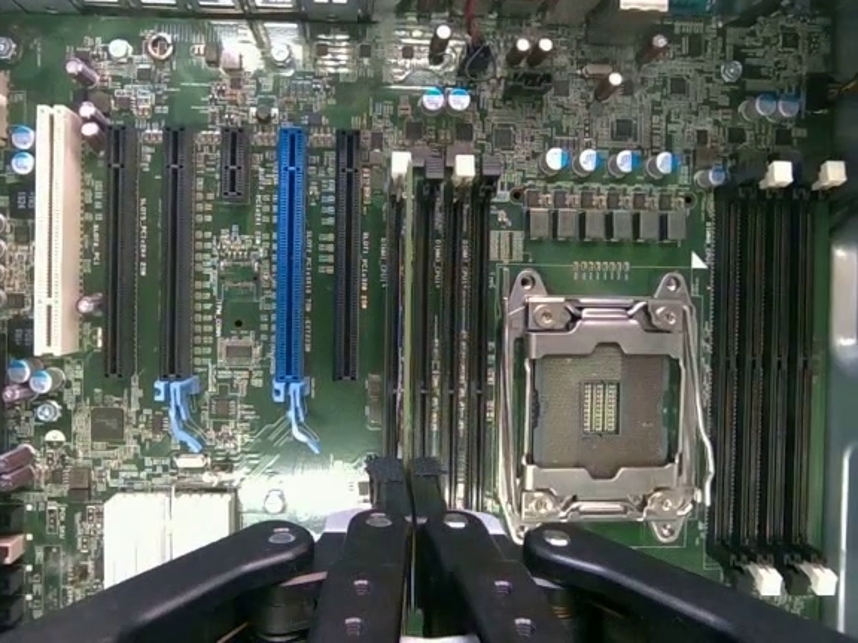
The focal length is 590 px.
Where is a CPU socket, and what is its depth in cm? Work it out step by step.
Pixel: (601, 427)
Edges: (604, 520), (609, 298)
Apparent span = √((609 − 604)² + (520 − 298)²) = 222 px
Real span ≈ 8.3 cm
Depth = focal length × real span ÷ apparent span = 590 × 8.3 ÷ 222 = 22.1 cm
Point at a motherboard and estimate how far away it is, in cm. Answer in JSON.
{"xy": [307, 255], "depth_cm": 21.7}
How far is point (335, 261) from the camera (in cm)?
21.6
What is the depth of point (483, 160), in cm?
20.2
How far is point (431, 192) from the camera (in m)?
0.211
